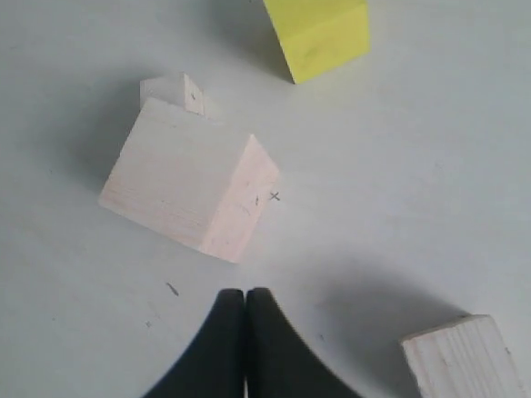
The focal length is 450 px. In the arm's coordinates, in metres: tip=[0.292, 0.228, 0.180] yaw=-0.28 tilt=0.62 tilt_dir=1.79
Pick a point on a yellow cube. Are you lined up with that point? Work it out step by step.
Yellow cube: at (323, 31)
Going straight down, the gripper lands at: (330, 299)
Offset right in the picture ~ 0.003 m
Offset up in the picture ~ 0.177 m
Picture right, in the arm's axes = (cos(yaw), sin(yaw)) = (cos(-0.28), sin(-0.28)) = (0.961, -0.276)
Picture up, in the arm's axes = (-sin(yaw), cos(yaw)) = (0.276, 0.961)
Move = offset right * picture right + offset up * picture up = 0.003 * (0.961, -0.276) + 0.177 * (0.276, 0.961) = (0.052, 0.169) m
Target = tip + move = (0.292, 0.228) + (0.052, 0.169) = (0.344, 0.397) m
Length of the move = sqrt(0.052**2 + 0.169**2) = 0.177 m
Lined up (within 0.02 m)? 0.177 >= 0.02, so no
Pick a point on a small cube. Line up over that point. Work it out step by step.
Small cube: at (193, 178)
Going straight down, the gripper lands at: (330, 299)
Offset right in the picture ~ -0.072 m
Offset up in the picture ~ 0.073 m
Picture right, in the arm's axes = (cos(yaw), sin(yaw)) = (cos(-0.28), sin(-0.28)) = (0.961, -0.276)
Picture up, in the arm's axes = (-sin(yaw), cos(yaw)) = (0.276, 0.961)
Move = offset right * picture right + offset up * picture up = -0.072 * (0.961, -0.276) + 0.073 * (0.276, 0.961) = (-0.049, 0.090) m
Target = tip + move = (0.292, 0.228) + (-0.049, 0.090) = (0.243, 0.318) m
Length of the move = sqrt((-0.049)**2 + 0.090**2) = 0.102 m
Lined up to begin with (within 0.02 m)? 0.102 >= 0.02, so no
